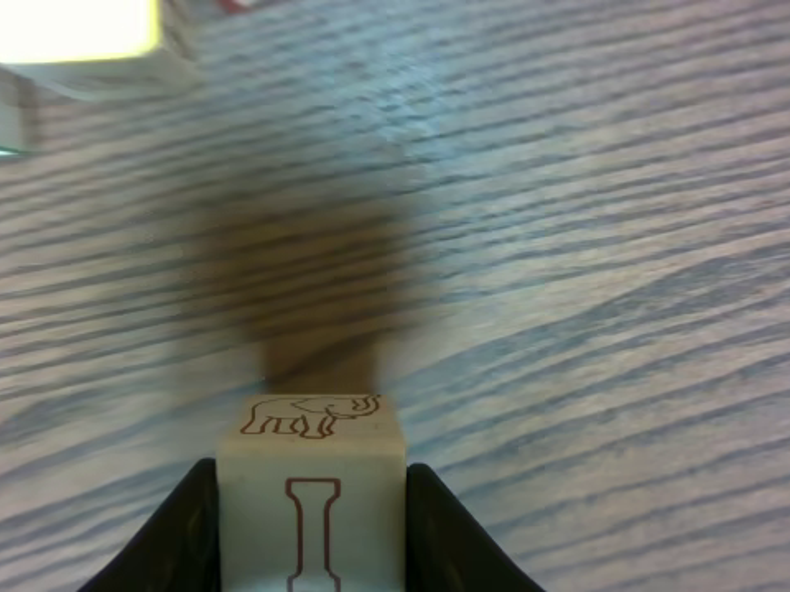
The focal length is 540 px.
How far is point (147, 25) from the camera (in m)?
0.088
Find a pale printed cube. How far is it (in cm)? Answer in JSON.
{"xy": [313, 449], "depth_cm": 8.3}
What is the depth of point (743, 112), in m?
0.118
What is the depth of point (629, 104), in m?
0.118
